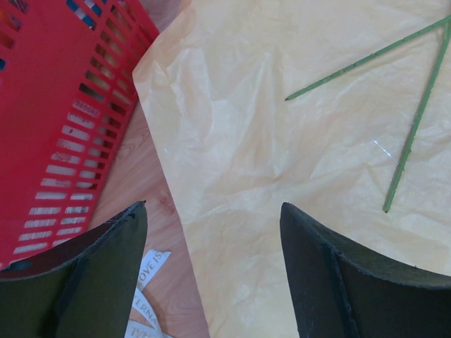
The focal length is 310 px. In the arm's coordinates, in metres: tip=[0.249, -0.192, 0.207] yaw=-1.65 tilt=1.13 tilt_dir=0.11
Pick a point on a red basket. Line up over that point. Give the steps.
Red basket: at (13, 149)
Where the gripper would land: (281, 222)
Offset right in the picture ≈ -0.208 m
Offset up in the picture ≈ 0.059 m
Picture right, in the arm's axes = (cos(yaw), sin(yaw)) = (cos(-1.65), sin(-1.65)) = (-0.079, -0.997)
Picture up, in the arm's axes = (-sin(yaw), cos(yaw)) = (0.997, -0.079)
Move = offset right × picture right + offset up × picture up = -0.208 × (-0.079, -0.997) + 0.059 × (0.997, -0.079) = (0.075, 0.203) m
Target = tip + move = (0.249, -0.192) + (0.075, 0.203) = (0.324, 0.011) m
Length of the move = √(0.075² + 0.203²) = 0.216 m
Lined up before moving (within 0.02 m)? 0.216 ≥ 0.02, so no
